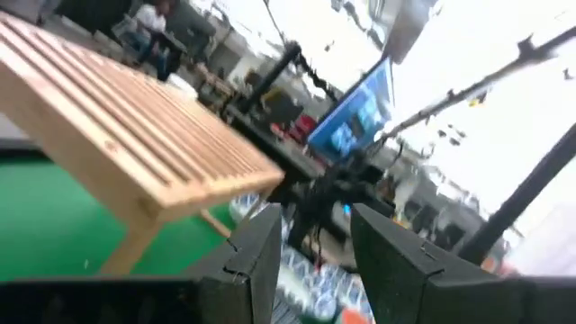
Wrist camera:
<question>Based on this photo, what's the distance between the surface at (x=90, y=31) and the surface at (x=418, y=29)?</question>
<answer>Around 477 centimetres, point to point.</answer>
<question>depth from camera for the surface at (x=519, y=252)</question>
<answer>It's roughly 297 centimetres from the lens.</answer>
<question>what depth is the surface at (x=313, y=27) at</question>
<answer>Depth: 421 centimetres.</answer>
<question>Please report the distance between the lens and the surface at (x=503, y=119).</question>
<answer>I'd estimate 370 centimetres.</answer>
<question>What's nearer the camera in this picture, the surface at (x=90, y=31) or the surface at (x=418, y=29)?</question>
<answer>Closer: the surface at (x=418, y=29)</answer>
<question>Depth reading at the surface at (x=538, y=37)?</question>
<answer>That's 232 centimetres.</answer>
